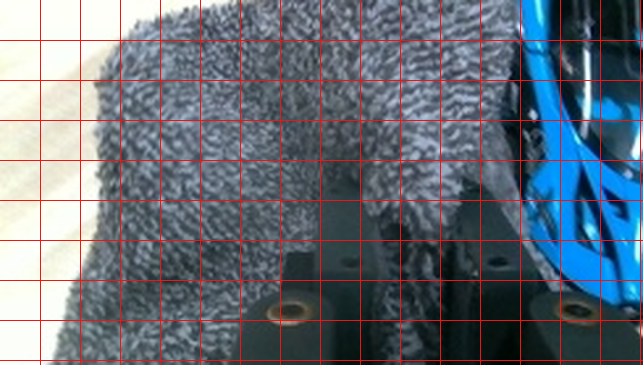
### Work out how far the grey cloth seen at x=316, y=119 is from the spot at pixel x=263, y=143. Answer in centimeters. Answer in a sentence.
A straight line from the grey cloth seen at x=316, y=119 to the spot at pixel x=263, y=143 would be 1.3 centimeters long.

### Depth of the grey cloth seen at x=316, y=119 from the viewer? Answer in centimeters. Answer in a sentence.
The grey cloth seen at x=316, y=119 appears at a camera distance of 9.5 centimeters.

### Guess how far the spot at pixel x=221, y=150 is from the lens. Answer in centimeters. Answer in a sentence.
The spot at pixel x=221, y=150 sits 10.2 centimeters from the camera.

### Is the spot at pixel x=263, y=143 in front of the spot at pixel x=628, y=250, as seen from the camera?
Yes

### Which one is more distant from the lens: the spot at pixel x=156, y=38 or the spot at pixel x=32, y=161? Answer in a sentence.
Of the spot at pixel x=156, y=38 and the spot at pixel x=32, y=161, the one with the larger depth is the spot at pixel x=32, y=161.

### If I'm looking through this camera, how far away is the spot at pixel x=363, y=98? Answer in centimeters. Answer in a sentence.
The estimated depth of the spot at pixel x=363, y=98 from the camera is 8.6 centimeters.

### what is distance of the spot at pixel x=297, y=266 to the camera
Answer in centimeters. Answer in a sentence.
From the lens, the spot at pixel x=297, y=266 is about 8.1 centimeters away.

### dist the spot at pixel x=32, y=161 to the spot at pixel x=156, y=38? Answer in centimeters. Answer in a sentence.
Between the spot at pixel x=32, y=161 and the spot at pixel x=156, y=38, the distance is 4.8 centimeters.

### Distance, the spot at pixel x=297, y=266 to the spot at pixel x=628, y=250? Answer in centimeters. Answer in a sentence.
The estimated distance from the spot at pixel x=628, y=250 to the spot at pixel x=297, y=266 is 9.1 centimeters.

